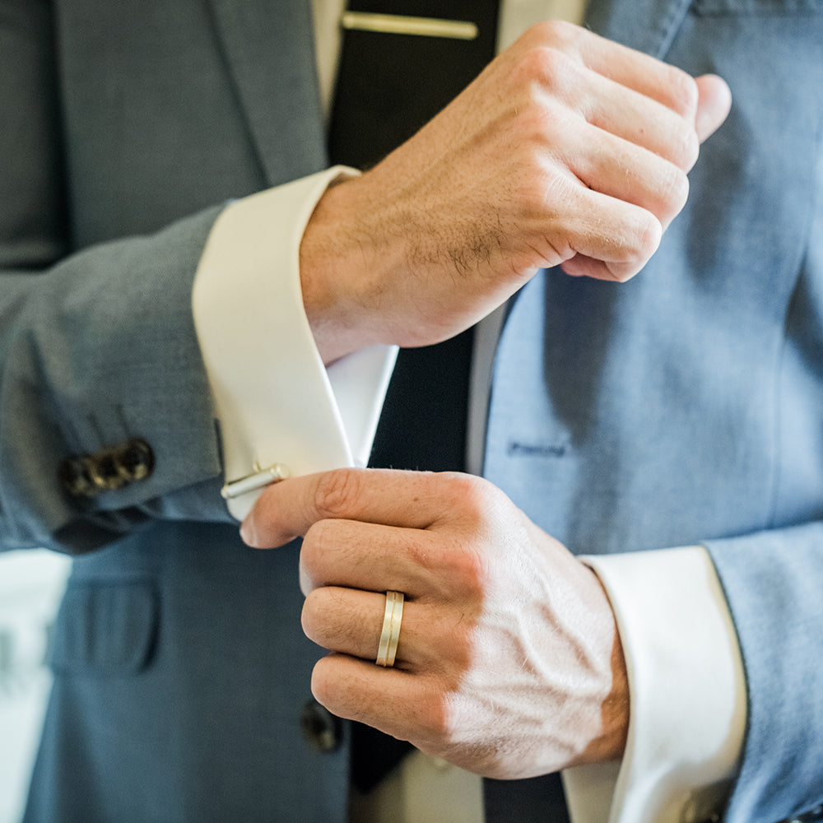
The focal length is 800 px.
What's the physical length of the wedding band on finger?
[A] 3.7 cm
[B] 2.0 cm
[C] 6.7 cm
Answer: B
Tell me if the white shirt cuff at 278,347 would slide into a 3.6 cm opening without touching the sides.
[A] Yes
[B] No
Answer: B
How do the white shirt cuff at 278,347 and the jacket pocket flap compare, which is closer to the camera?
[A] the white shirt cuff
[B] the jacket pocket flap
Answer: A
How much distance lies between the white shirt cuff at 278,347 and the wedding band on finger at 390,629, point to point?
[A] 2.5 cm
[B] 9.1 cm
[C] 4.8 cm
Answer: B
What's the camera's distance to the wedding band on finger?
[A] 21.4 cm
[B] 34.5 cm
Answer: A
